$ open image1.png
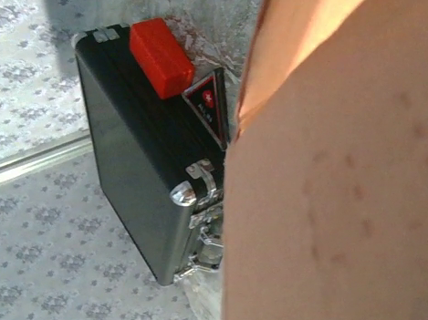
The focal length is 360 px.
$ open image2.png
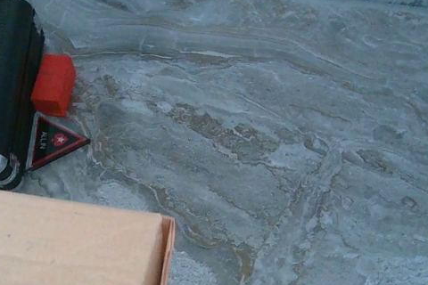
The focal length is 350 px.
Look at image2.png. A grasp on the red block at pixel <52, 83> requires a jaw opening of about 0.039 m.
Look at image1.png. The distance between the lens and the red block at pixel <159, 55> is 0.297 m.
